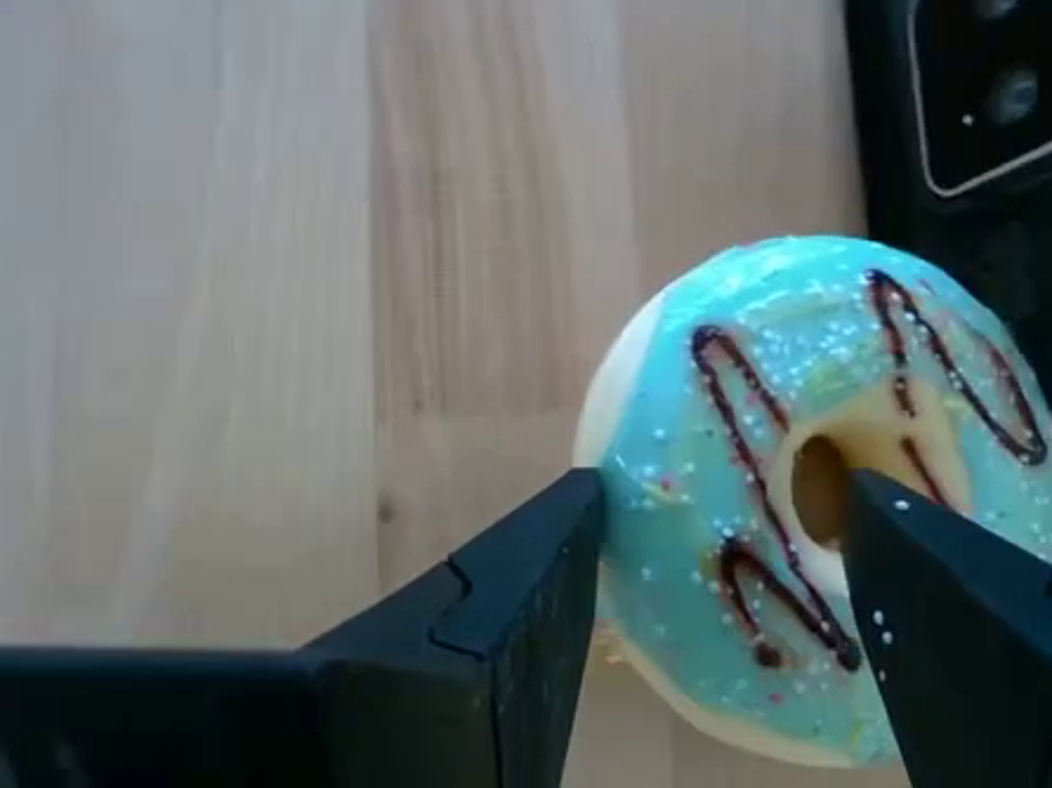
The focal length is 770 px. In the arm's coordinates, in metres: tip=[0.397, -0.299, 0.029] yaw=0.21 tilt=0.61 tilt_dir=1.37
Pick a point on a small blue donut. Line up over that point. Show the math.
Small blue donut: at (819, 343)
Where the gripper would land: (699, 505)
Gap right in the picture ≈ 0.010 m
Gap up in the picture ≈ 0.020 m
Picture right, in the arm's axes = (cos(yaw), sin(yaw)) = (cos(0.21), sin(0.21)) = (0.978, 0.208)
Picture up, in the arm's axes = (-sin(yaw), cos(yaw)) = (-0.208, 0.978)
Move = gap right × picture right + gap up × picture up = 0.010 × (0.978, 0.208) + 0.020 × (-0.208, 0.978) = (0.006, 0.022) m
New position = tip + move = (0.397, -0.299) + (0.006, 0.022) = (0.403, -0.277) m
Length of the move = √(0.006² + 0.022²) = 0.023 m
Lined up already (within 0.02 m)? 0.023 ≥ 0.02, so no
